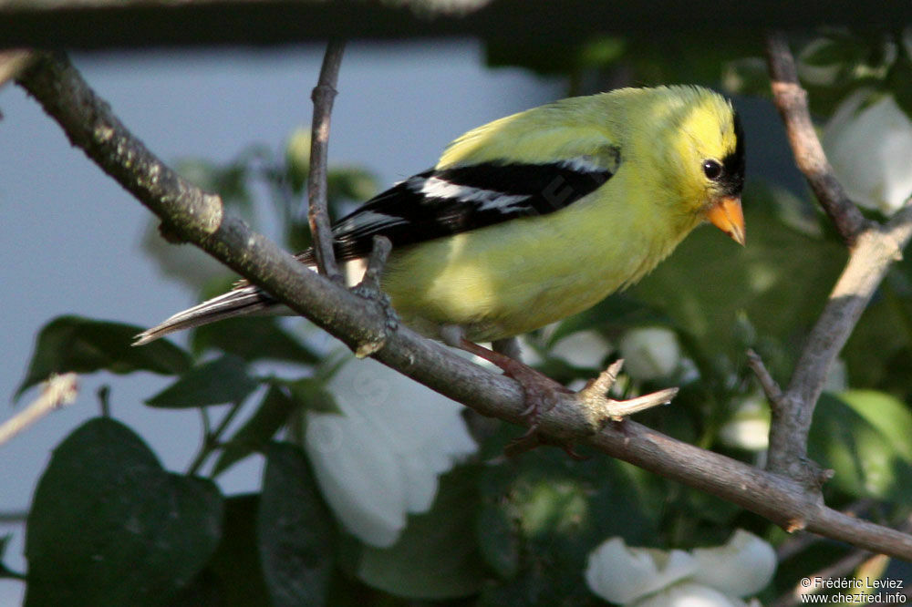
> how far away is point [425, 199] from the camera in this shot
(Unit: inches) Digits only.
11.4
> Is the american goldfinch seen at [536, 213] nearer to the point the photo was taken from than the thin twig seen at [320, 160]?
No.
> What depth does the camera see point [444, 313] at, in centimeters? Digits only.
28.8
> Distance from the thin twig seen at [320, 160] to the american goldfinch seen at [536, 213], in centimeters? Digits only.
6.2
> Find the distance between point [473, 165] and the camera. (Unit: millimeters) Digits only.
293
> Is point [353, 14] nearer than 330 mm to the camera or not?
Yes.
